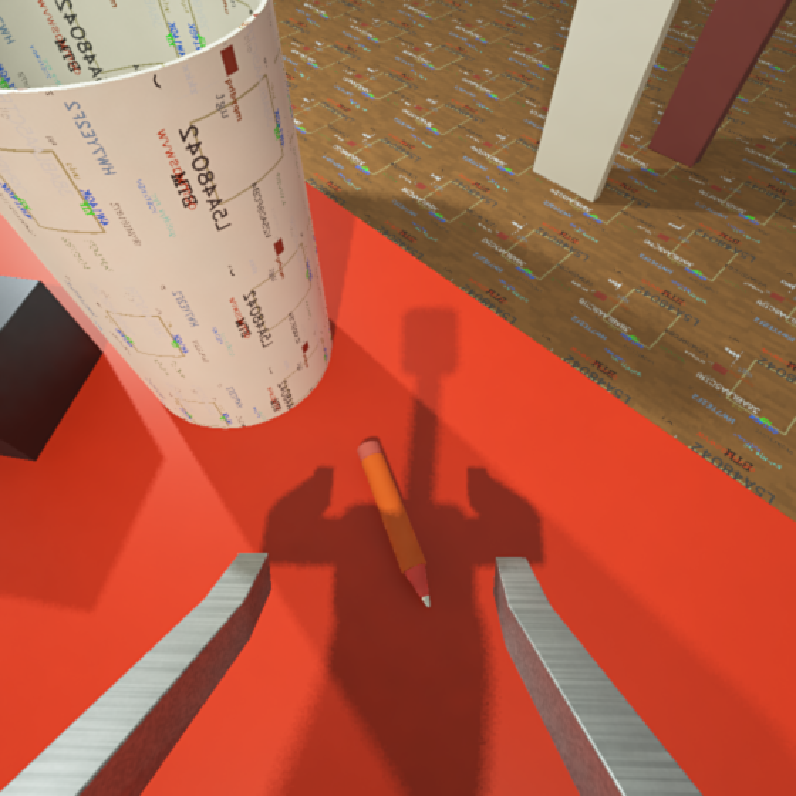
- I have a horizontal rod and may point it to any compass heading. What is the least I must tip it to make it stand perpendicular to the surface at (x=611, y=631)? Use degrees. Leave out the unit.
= 90
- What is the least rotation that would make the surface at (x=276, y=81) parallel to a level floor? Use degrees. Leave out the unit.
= 89
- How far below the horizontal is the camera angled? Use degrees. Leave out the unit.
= 58
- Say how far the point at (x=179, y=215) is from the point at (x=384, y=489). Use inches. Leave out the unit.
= 5.9
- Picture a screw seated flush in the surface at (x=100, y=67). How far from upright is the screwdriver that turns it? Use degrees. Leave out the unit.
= 90
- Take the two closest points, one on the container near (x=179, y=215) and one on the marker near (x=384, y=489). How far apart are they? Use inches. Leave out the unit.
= 1.9
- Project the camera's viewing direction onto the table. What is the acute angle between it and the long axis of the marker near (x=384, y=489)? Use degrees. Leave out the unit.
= 21
